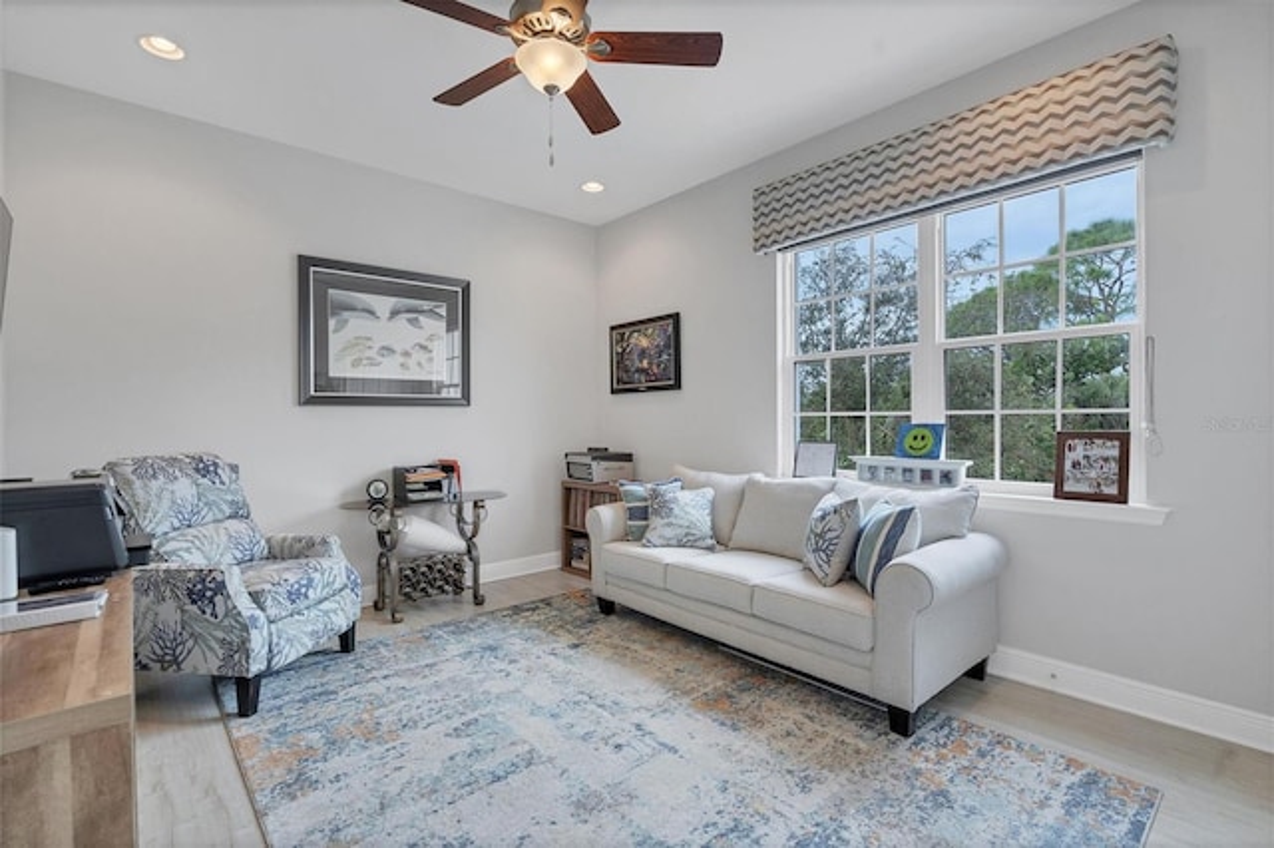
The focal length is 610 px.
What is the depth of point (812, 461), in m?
3.566
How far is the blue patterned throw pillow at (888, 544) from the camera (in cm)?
246.5
